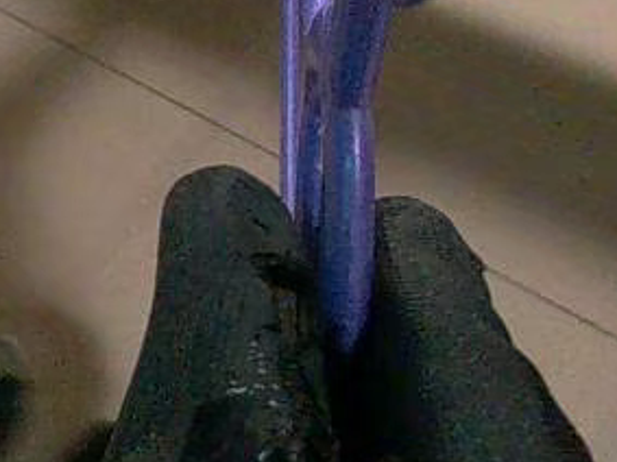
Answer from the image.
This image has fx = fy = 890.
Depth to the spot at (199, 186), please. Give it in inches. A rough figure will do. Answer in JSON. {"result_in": 3}
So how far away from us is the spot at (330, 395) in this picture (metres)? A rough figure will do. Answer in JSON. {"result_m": 0.08}
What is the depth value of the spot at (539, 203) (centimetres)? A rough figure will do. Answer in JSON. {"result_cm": 97}
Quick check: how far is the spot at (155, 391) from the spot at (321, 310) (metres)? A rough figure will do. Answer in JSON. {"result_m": 0.02}
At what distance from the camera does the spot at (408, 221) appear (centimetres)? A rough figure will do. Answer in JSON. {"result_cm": 8}
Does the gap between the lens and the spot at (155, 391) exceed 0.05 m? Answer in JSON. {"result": true}
